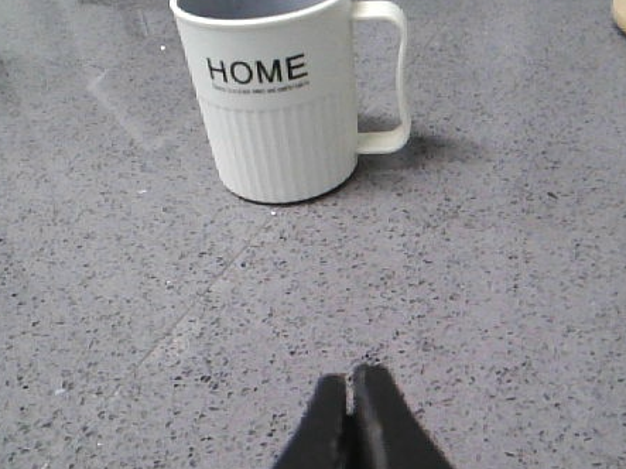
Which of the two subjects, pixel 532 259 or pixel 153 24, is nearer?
pixel 532 259

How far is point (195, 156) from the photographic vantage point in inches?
15.55

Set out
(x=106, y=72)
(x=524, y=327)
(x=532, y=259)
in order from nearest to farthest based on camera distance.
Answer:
(x=524, y=327) < (x=532, y=259) < (x=106, y=72)

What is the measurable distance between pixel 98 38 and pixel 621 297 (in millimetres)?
460

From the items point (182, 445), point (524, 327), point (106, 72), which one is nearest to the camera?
point (182, 445)

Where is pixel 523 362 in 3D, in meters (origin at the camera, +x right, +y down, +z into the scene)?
(0.076, 0.046, 0.246)

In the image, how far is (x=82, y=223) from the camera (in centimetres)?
35.4

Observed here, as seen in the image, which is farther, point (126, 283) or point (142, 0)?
point (142, 0)

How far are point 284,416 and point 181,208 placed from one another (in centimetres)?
14.7

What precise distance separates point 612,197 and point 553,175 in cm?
3.1

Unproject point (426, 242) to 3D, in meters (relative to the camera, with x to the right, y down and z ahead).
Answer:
(0.051, 0.003, 0.307)

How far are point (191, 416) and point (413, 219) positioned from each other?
13.7 centimetres

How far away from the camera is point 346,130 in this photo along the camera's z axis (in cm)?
33.1

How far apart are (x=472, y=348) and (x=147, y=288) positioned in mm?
142

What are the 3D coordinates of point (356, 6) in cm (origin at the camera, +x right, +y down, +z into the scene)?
(1.9, -9.9, 30.0)

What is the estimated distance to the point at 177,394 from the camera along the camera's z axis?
25.4 cm

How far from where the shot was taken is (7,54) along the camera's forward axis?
0.57 m

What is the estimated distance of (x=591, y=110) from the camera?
1.250 feet

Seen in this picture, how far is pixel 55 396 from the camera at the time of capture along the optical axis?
262mm

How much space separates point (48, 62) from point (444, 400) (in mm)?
435

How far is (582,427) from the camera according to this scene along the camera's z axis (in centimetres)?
22.2

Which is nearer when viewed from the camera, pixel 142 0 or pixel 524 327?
pixel 524 327

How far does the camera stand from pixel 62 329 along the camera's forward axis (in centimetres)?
29.2
